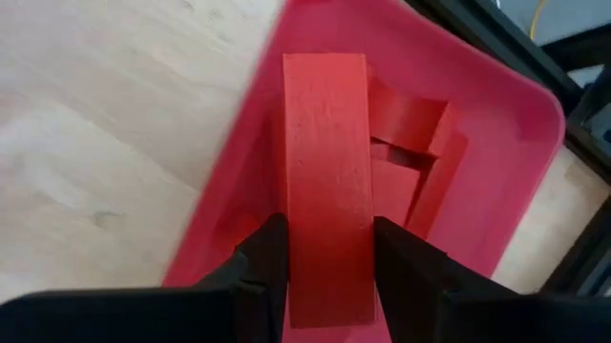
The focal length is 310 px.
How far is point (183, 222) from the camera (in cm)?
17.7
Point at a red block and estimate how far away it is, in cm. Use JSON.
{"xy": [327, 165], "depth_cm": 9.2}
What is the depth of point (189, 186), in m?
0.17
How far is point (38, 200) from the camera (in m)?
0.16
